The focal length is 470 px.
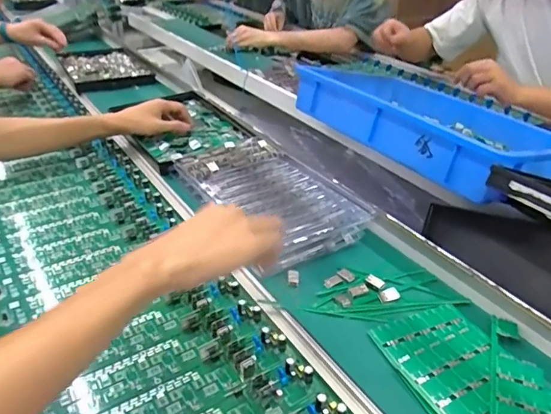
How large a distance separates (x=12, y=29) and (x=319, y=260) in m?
1.077

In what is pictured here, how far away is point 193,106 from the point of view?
3.317 feet

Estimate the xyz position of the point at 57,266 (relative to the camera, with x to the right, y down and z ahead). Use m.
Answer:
(-0.272, 0.075, 0.591)

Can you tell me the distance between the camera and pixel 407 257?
23.51 inches

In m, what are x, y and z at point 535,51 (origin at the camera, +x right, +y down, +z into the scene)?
(0.598, -0.357, 1.087)

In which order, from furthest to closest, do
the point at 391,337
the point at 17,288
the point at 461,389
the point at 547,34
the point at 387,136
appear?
the point at 547,34 → the point at 387,136 → the point at 17,288 → the point at 391,337 → the point at 461,389

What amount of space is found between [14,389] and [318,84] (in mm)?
655

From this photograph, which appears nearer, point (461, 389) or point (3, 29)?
point (461, 389)

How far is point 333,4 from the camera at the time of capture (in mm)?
1615

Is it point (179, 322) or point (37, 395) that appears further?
point (179, 322)

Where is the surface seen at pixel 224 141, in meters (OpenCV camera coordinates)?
(-0.093, -0.118, 0.859)

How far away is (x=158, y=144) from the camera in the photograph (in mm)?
842

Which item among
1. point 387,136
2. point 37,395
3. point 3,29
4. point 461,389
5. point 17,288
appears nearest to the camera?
point 37,395

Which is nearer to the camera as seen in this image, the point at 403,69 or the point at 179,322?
the point at 179,322

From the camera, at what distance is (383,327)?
19.90 inches

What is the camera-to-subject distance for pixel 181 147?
848 mm

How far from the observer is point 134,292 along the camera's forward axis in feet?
1.154

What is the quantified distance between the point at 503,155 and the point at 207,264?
0.414 metres

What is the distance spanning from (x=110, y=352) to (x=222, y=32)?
5.562 feet

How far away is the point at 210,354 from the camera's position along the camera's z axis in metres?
0.476

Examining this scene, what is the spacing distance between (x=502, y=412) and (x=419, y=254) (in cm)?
21.5

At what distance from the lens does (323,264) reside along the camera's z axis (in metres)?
0.587

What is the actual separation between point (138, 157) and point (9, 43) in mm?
703
